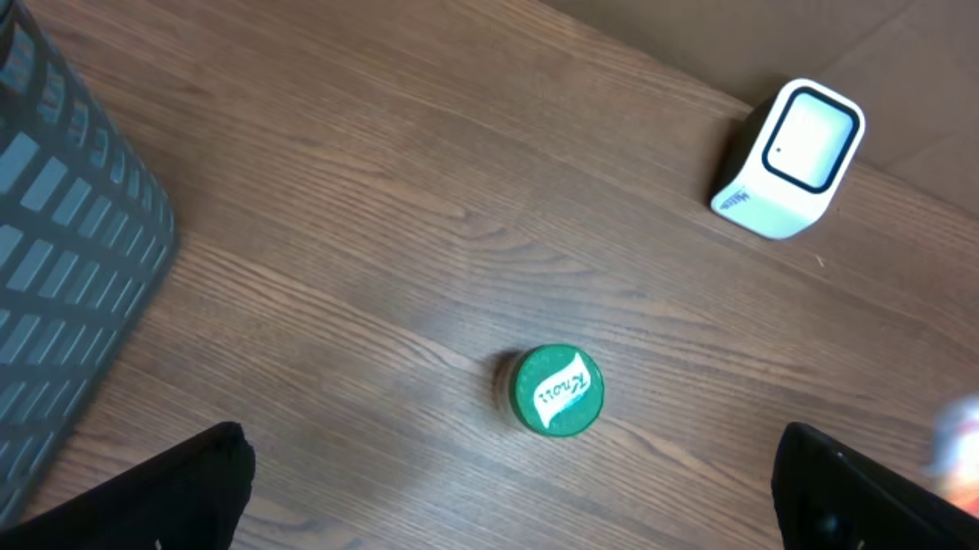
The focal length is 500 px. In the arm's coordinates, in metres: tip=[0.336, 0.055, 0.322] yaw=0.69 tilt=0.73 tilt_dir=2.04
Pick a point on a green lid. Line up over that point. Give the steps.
Green lid: pixel (556, 382)
Where the gripper would land: (411, 415)
Error right in the image ≈ 0.095 m
Error up in the image ≈ 0.024 m
Image right, in the arm's axes = (cos(yaw), sin(yaw)) = (cos(0.69), sin(0.69)) = (0.771, 0.637)
Image up, in the arm's axes = (-sin(yaw), cos(yaw)) = (-0.637, 0.771)
Move = error right × image right + error up × image up = 0.095 × (0.771, 0.637) + 0.024 × (-0.637, 0.771) = (0.058, 0.079) m
New position = tip + move = (0.336, 0.055) + (0.058, 0.079) = (0.394, 0.134) m
Length of the move = √(0.058² + 0.079²) = 0.098 m
Already lined up (within 0.02 m)? 0.098 ≥ 0.02, so no
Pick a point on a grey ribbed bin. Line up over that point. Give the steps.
Grey ribbed bin: pixel (86, 214)
Where the gripper would land: (411, 415)
Error right in the image ≈ -0.181 m
Error up in the image ≈ 0.103 m
Image right, in the arm's axes = (cos(yaw), sin(yaw)) = (cos(0.69), sin(0.69)) = (0.771, 0.637)
Image up, in the arm's axes = (-sin(yaw), cos(yaw)) = (-0.637, 0.771)
Move = error right × image right + error up × image up = -0.181 × (0.771, 0.637) + 0.103 × (-0.637, 0.771) = (-0.205, -0.036) m
New position = tip + move = (0.336, 0.055) + (-0.205, -0.036) = (0.131, 0.019) m
Length of the move = √((-0.205)² + (-0.036)²) = 0.208 m
Already lined up (within 0.02 m)? 0.208 ≥ 0.02, so no
